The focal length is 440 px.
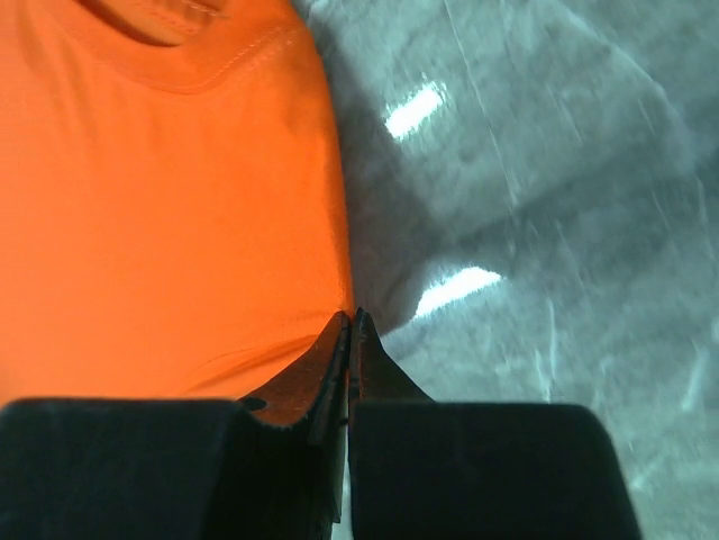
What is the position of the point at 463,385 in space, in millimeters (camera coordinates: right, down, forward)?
(40, 49, 185)

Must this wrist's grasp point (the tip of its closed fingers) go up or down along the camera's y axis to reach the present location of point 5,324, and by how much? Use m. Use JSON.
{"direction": "down", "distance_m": 0.024}

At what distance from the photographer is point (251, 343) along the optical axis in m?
0.224

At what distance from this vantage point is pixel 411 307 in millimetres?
179

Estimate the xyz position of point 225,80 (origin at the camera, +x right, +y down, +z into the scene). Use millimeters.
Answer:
(-54, -70, 164)

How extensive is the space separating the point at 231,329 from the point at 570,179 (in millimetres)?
171

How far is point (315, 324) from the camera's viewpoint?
0.197 metres

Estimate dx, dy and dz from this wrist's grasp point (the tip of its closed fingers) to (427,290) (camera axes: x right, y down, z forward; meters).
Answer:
(0.028, -0.010, 0.023)

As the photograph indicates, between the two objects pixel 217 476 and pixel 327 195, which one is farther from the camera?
pixel 327 195

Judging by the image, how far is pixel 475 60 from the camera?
0.429 feet

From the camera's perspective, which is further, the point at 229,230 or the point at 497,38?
the point at 229,230

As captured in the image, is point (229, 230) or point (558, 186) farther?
point (229, 230)

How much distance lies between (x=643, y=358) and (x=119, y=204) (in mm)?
242

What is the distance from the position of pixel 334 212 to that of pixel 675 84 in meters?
0.114

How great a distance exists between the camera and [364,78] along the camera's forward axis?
148 millimetres

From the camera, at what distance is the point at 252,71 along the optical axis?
157 millimetres

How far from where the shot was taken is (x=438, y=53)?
0.134 m

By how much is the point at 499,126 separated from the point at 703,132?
0.173 ft

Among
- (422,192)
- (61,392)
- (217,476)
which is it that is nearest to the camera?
(217,476)

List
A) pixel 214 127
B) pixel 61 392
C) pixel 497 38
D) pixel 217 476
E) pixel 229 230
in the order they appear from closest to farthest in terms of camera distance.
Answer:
pixel 217 476 → pixel 497 38 → pixel 214 127 → pixel 229 230 → pixel 61 392

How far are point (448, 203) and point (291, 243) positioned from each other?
2.77 inches

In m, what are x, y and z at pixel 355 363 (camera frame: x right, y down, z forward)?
(-0.003, 0.021, 0.099)

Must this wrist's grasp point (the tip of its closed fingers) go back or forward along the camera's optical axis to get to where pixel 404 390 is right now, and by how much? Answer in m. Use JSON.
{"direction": "back", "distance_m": 0.067}

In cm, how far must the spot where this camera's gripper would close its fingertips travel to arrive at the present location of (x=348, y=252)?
4.1

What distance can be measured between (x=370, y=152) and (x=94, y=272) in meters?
0.198

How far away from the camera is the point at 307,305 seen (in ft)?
0.642

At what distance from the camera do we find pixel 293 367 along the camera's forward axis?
9.6cm
